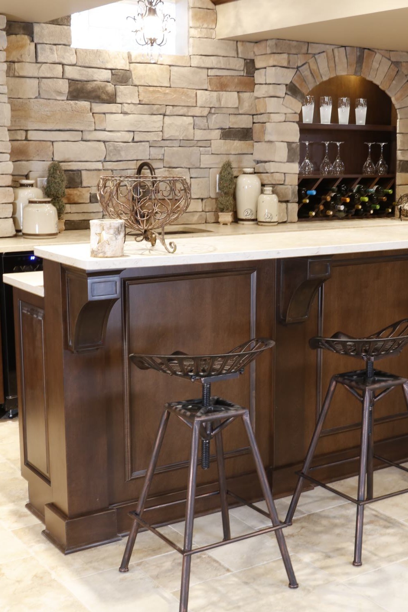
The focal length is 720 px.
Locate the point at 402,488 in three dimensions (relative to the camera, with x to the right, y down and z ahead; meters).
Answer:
(0.91, 0.84, 3.31)

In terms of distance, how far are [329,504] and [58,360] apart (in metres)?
1.37

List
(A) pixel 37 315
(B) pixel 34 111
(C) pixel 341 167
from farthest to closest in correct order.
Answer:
(C) pixel 341 167
(B) pixel 34 111
(A) pixel 37 315

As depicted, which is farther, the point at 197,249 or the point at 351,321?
the point at 351,321

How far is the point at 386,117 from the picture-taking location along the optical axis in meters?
6.62

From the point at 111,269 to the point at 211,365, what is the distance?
47 cm

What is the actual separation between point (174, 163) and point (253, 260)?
2838 mm

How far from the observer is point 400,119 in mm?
6262

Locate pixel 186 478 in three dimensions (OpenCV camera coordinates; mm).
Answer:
(-73, 723, 3008)

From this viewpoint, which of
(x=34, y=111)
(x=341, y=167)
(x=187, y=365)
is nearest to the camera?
(x=187, y=365)

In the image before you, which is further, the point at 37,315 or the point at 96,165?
the point at 96,165

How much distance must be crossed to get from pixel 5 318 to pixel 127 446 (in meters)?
1.72

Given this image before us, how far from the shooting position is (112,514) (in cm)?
281

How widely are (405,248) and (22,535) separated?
6.72ft

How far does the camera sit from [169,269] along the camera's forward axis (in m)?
2.81

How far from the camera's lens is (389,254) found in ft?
11.1

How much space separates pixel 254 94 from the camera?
5.87 meters

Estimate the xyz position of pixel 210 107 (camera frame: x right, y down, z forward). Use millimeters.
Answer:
(53, -1570, 5699)

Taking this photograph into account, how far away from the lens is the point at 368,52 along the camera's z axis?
19.6 feet

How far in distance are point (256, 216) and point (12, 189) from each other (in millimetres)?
2058

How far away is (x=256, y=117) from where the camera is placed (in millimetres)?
5895

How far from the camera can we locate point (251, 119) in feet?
19.4
